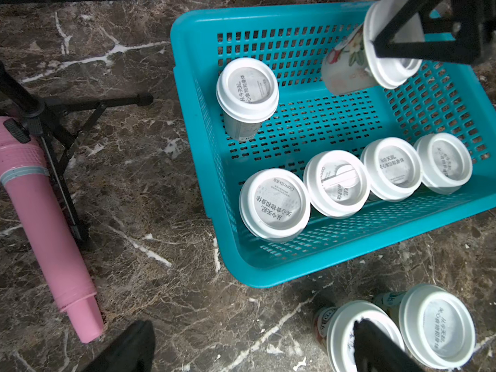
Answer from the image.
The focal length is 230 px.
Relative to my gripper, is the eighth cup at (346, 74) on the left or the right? Right
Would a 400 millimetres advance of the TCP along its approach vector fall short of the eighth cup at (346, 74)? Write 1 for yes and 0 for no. 0
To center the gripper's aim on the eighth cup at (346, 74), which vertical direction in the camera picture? Up
